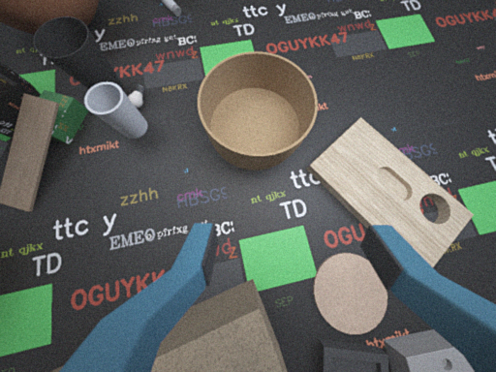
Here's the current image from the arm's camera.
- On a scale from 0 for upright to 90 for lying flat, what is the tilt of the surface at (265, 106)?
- 90 deg.
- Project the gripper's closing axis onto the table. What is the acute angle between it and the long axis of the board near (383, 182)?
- 47 deg.
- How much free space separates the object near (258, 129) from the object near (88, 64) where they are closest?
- 5.5 inches.
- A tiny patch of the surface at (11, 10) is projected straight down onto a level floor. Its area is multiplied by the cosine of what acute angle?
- 85 deg.
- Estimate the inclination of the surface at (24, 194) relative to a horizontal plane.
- 15 deg.
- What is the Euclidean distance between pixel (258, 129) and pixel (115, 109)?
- 7.3 inches.
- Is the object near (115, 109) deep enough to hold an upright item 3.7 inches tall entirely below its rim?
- No.
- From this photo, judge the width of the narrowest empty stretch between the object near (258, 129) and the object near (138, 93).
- 4.2 inches.
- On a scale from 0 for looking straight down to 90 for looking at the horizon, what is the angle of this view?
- 13 deg.
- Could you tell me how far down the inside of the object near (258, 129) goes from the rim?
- 2.3 inches.
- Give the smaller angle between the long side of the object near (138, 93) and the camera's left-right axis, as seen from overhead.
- 77 deg.
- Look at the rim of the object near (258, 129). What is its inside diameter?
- 5.6 inches.
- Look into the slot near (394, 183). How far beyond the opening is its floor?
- 0.3 inches.
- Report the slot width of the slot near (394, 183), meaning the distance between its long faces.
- 1.2 inches.
